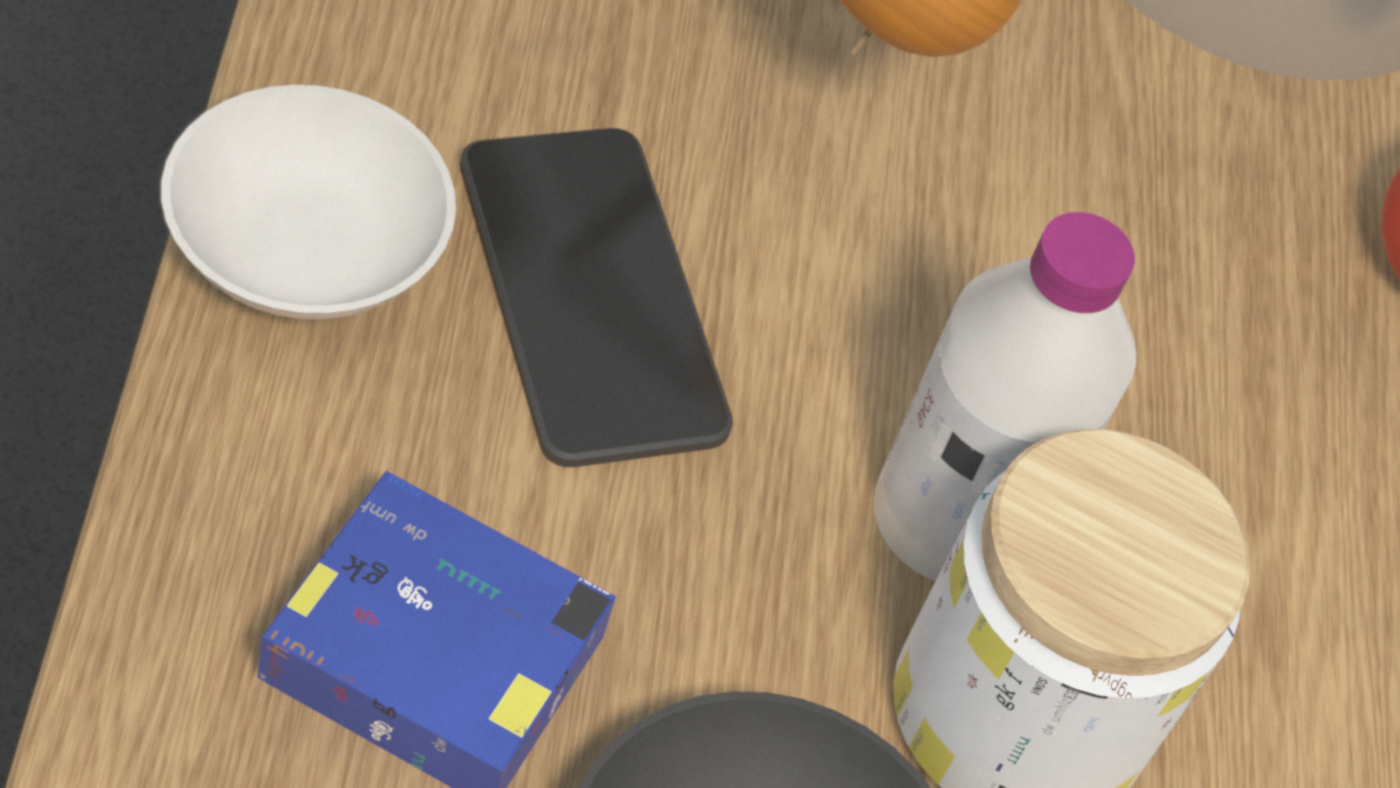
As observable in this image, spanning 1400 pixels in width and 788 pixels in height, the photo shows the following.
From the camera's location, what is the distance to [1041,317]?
2.689 feet

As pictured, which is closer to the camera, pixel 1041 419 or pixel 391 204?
pixel 1041 419

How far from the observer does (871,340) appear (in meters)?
0.972

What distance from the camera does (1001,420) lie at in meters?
0.839

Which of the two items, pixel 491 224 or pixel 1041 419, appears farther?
pixel 491 224

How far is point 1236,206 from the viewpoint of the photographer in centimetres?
104.6

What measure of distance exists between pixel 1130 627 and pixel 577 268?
27.1 cm

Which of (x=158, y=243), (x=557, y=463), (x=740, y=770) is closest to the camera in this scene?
(x=740, y=770)

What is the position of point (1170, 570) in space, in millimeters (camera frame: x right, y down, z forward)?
(142, 53, 795)

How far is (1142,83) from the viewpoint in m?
1.075

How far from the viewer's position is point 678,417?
926 millimetres

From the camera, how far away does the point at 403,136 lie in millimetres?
952

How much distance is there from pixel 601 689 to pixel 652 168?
0.746 ft

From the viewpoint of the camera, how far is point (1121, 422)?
97.2cm

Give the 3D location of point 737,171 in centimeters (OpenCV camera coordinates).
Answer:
(1.4, -8.5, 100.7)

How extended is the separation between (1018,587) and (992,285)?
0.108 meters

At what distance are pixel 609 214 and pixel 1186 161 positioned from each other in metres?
0.245
